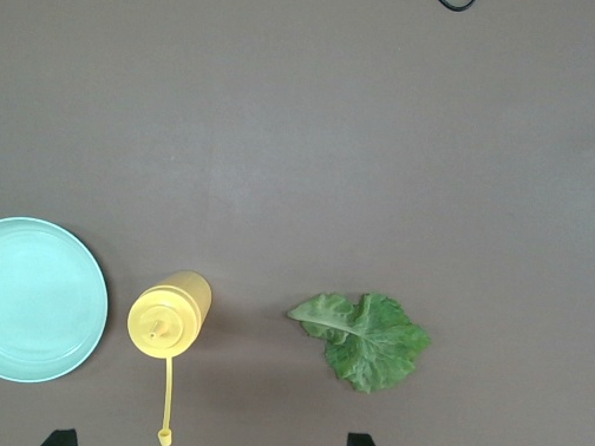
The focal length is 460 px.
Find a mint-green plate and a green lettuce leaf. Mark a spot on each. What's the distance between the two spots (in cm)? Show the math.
Mint-green plate: pixel (23, 290), depth ≈ 55.5 cm
Green lettuce leaf: pixel (374, 343), depth ≈ 55.1 cm
Gap across the image ≈ 43.2 cm
Depth gap = 55.5 - 55.1 = 0.4 cm
Total distance = √(gap across the image² + depth gap²) = √(43.2² + 0.4²) = 43.2 cm
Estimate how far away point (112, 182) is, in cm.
54.8
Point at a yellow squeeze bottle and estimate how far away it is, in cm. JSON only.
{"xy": [167, 316], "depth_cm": 39.6}
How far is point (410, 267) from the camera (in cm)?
55.7
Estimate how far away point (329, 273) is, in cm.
55.9
